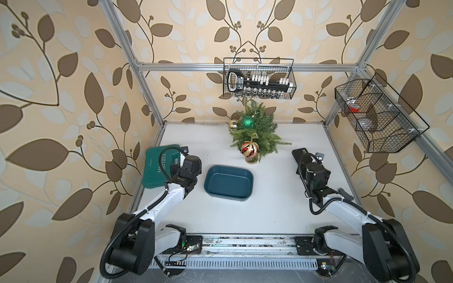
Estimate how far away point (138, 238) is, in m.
0.41
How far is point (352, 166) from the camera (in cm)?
101.9
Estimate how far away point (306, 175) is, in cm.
71.0
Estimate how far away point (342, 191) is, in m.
0.90
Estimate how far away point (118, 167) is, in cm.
82.5
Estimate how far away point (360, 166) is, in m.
0.95
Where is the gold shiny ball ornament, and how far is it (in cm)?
(233, 125), 79.9 cm
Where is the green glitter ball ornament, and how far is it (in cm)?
(248, 122), 71.8 cm
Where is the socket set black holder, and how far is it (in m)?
(236, 82), 0.868 m
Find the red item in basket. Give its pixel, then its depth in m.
(354, 108), 0.827 m
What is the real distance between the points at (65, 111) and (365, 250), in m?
0.98
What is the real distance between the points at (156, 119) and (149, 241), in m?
0.94
